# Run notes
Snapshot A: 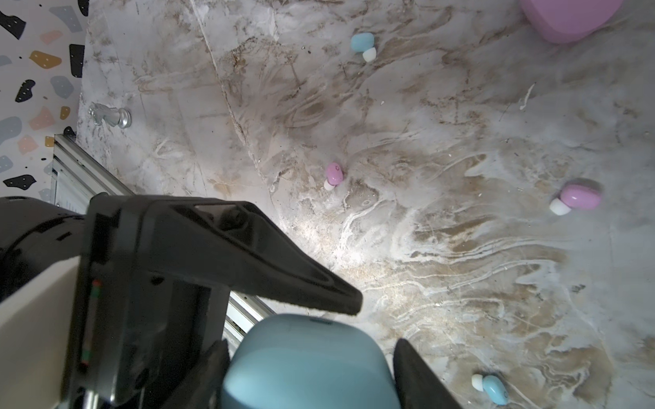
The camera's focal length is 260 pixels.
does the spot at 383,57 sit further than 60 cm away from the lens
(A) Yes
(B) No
(B)
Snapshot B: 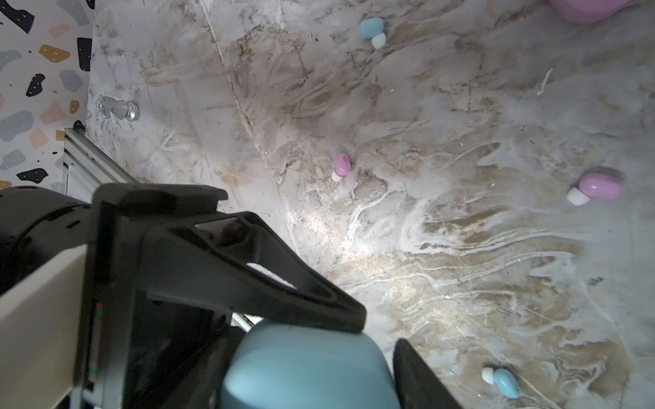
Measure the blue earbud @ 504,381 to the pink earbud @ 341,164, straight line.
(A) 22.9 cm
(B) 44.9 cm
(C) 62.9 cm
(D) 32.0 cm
(A)
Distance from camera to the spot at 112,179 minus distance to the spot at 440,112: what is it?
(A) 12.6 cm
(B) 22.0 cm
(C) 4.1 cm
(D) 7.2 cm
(B)
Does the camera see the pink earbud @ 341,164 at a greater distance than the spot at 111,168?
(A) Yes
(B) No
(B)
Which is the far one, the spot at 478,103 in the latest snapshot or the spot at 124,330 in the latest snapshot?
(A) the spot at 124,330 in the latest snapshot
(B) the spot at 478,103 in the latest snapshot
(B)
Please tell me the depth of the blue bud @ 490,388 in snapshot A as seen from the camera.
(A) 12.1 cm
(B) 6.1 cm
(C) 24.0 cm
(C)
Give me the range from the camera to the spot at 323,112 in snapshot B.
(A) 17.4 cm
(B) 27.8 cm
(B)
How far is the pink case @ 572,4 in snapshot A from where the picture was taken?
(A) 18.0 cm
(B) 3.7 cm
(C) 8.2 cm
(A)
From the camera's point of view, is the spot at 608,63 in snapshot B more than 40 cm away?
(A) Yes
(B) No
(B)
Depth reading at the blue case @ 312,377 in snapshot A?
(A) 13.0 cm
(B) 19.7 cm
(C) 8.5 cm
(C)
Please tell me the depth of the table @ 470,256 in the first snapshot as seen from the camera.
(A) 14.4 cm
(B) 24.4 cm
(B)
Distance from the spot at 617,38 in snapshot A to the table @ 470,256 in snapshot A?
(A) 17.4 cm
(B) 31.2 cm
(A)
